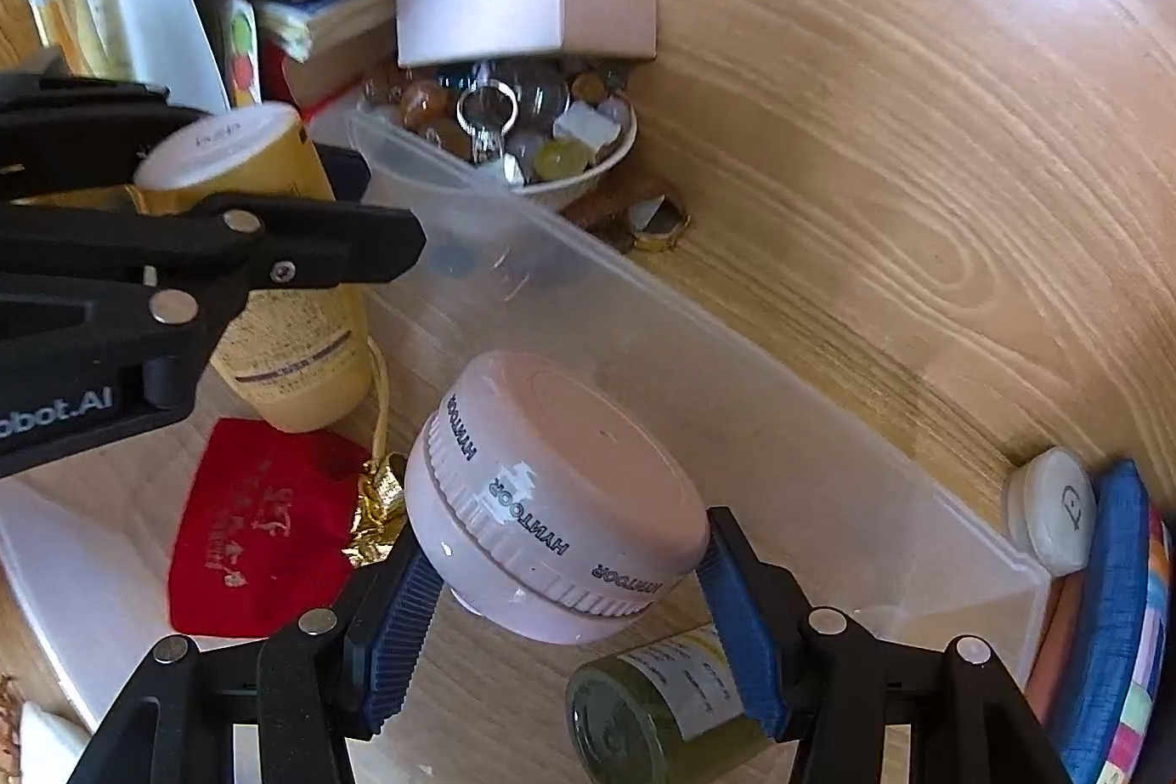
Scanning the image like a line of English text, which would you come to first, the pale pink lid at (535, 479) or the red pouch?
The red pouch
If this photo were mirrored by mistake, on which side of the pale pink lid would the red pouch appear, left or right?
Right
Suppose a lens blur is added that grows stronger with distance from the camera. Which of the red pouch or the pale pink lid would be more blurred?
The red pouch
